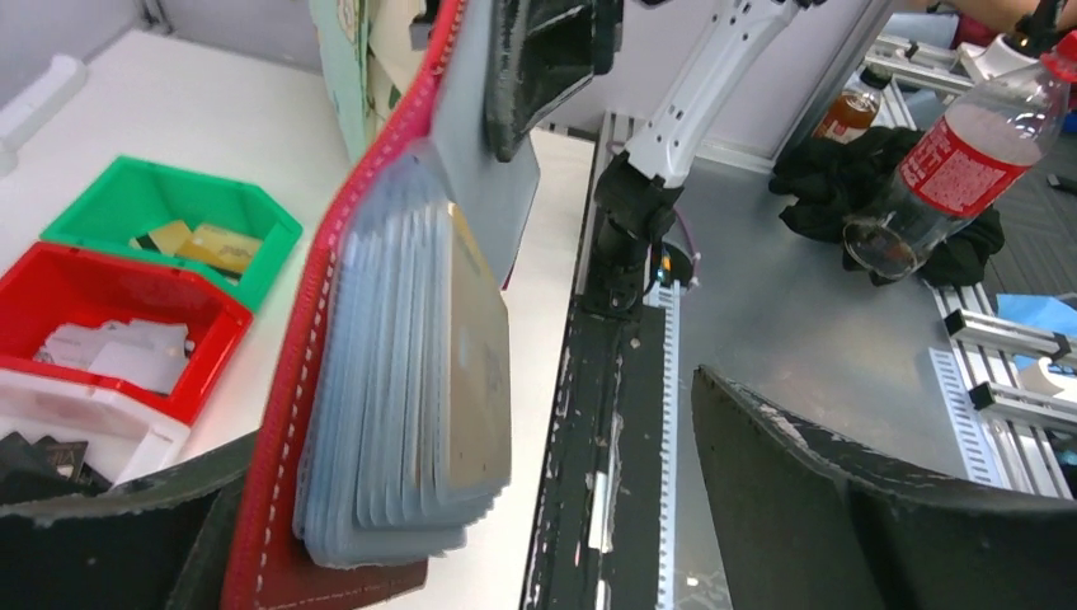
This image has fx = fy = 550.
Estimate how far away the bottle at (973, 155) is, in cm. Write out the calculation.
True size ≈ 10.3 cm
Edge pixels: (940, 119), (1005, 190)
Apparent size = √((1005 - 940)² + (190 - 119)²) = 96 px
Depth = focal length × true size / apparent size = 550 × 10.3 / 96 = 59.0 cm
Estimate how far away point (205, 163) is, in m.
0.667
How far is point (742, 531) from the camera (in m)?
0.105
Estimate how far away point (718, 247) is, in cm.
74.6
